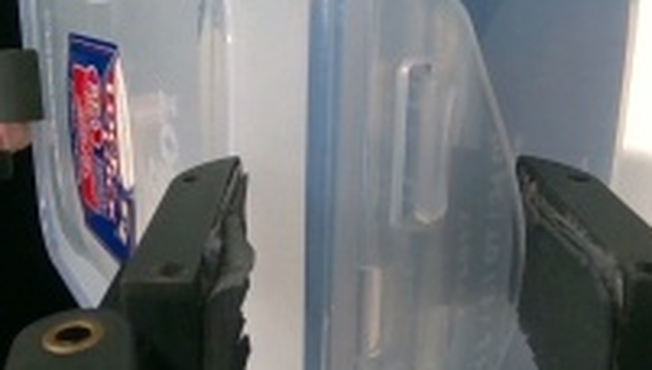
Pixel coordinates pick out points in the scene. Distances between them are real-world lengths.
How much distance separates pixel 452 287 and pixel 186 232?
37mm

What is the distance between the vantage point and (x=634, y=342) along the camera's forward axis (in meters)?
0.07

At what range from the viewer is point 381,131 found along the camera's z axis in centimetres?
8.3

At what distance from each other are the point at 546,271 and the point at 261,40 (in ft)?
0.16

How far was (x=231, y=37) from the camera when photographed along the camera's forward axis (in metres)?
0.11

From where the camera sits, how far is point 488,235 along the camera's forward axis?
9.6 centimetres

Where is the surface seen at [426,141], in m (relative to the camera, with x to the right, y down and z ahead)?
(0.012, -0.005, 0.086)

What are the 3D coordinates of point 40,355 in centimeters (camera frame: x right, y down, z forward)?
(-2.5, 1.5, 6.3)

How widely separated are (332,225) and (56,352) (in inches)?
1.37

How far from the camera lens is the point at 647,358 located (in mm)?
72

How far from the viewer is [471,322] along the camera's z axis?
9.9 centimetres

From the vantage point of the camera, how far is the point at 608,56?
0.13 m

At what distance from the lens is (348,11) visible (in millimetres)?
79

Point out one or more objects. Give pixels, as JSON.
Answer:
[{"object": "clear box", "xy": [283, 111]}]
